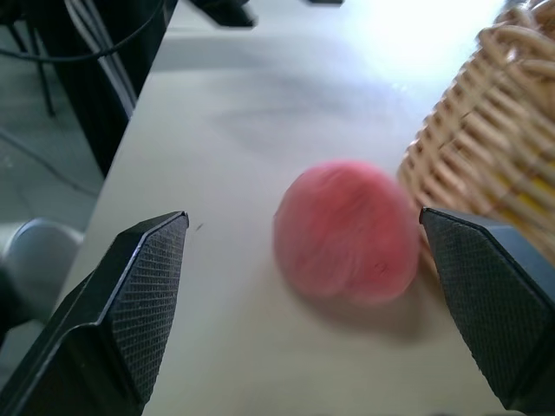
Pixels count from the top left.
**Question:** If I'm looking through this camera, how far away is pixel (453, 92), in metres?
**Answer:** The depth is 0.170 metres.

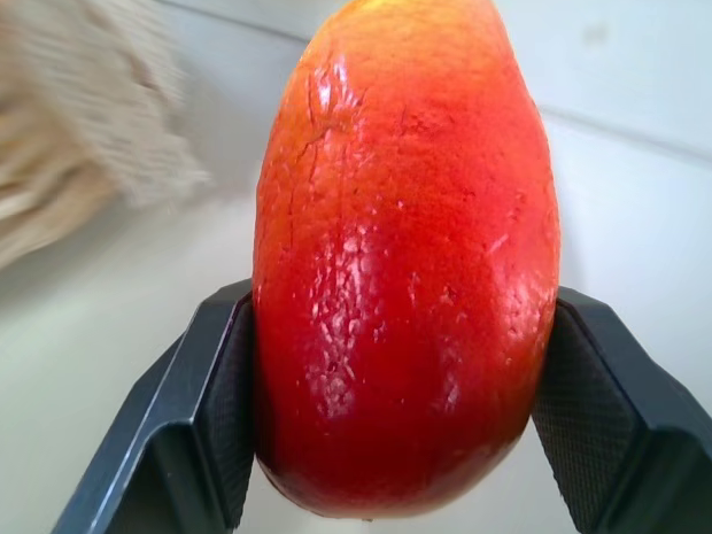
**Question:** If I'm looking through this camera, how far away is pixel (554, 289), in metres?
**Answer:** The depth is 0.071 metres.

